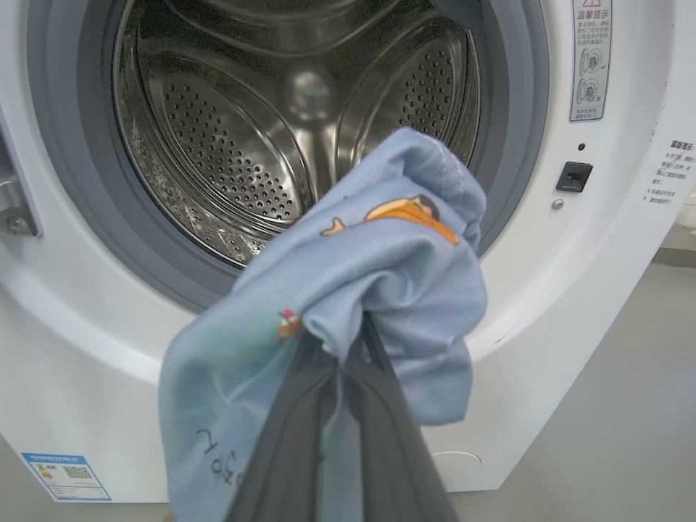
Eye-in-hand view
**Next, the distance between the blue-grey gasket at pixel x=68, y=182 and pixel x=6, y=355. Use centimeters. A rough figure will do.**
Around 17 cm, point to point.

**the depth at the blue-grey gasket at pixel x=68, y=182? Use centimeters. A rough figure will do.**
Around 23 cm.

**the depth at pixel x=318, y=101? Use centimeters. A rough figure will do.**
Maybe 51 cm.

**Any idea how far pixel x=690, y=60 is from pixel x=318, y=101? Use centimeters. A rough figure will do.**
My estimate is 41 cm.

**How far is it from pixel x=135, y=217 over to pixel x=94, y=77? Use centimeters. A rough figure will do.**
They're about 10 cm apart.

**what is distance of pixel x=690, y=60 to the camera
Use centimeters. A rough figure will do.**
Estimated at 21 cm.

